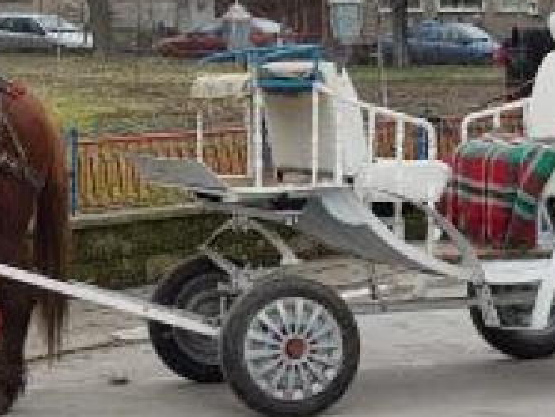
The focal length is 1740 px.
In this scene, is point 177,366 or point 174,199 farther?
point 174,199

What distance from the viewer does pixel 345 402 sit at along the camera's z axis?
350 inches

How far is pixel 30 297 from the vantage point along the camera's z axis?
29.1 ft

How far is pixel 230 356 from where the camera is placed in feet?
26.8

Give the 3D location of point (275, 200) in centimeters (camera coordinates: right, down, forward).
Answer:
(-1, -4, 861)

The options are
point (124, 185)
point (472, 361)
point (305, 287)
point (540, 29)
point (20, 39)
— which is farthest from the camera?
point (20, 39)

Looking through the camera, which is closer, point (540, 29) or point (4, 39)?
point (540, 29)

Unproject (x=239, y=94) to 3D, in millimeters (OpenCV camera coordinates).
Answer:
(-188, -559, 8529)

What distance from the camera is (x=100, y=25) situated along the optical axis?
5044 centimetres

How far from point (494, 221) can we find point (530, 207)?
21cm

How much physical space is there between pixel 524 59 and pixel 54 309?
8.26 meters

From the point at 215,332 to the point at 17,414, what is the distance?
1157 millimetres

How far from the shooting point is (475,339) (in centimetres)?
1092

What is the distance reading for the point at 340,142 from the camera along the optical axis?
28.0 ft

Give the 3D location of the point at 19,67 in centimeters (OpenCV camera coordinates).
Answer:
(-550, -299, 3700)

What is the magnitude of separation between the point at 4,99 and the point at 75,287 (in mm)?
1059

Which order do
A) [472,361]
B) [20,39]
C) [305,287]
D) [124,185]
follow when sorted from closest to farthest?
[305,287], [472,361], [124,185], [20,39]

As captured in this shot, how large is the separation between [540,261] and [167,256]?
449 centimetres

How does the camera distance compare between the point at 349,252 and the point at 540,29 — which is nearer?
the point at 349,252

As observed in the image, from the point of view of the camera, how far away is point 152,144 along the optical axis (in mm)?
13196

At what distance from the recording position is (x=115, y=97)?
23.9 metres

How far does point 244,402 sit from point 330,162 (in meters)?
1.24

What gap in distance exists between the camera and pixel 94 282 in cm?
1260
